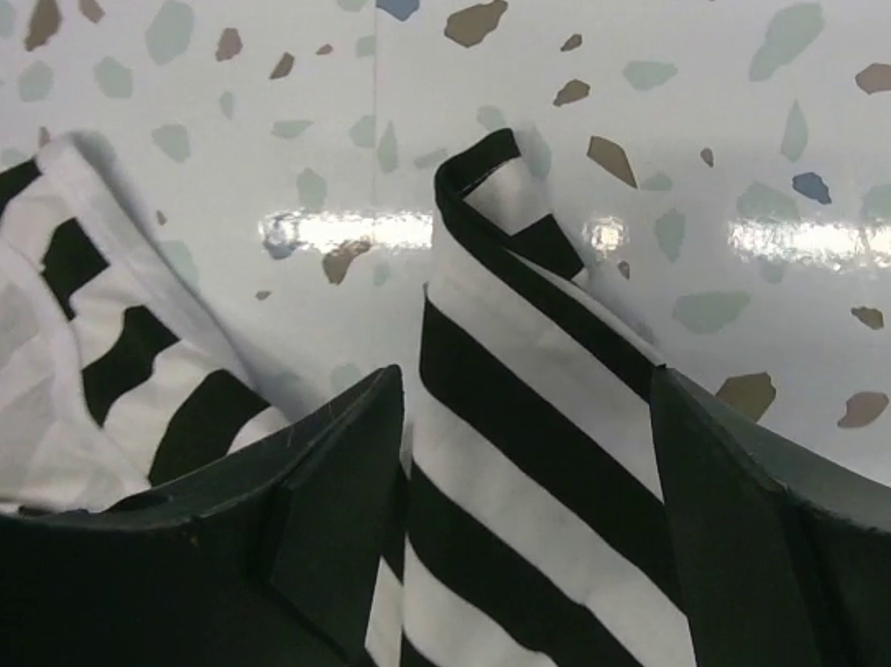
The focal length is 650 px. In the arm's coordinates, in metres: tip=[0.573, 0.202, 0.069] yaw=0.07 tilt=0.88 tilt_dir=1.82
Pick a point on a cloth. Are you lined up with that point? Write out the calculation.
Cloth: at (526, 570)
Spot straight below the gripper: (555, 365)
Offset right in the picture: about -0.009 m
Offset up in the picture: about -0.063 m
Picture right, in the arm's axes = (cos(yaw), sin(yaw)) = (cos(0.07), sin(0.07)) = (0.998, 0.070)
Picture up, in the arm's axes = (-sin(yaw), cos(yaw)) = (-0.070, 0.998)
Move = offset right * picture right + offset up * picture up = -0.009 * (0.998, 0.070) + (-0.063) * (-0.070, 0.998) = (-0.005, -0.064) m
Target = tip + move = (0.573, 0.202) + (-0.005, -0.064) = (0.568, 0.138) m
Length of the move = sqrt((-0.005)^2 + (-0.064)^2) = 0.064 m
Lined up (within 0.02 m)? 0.064 >= 0.02, so no
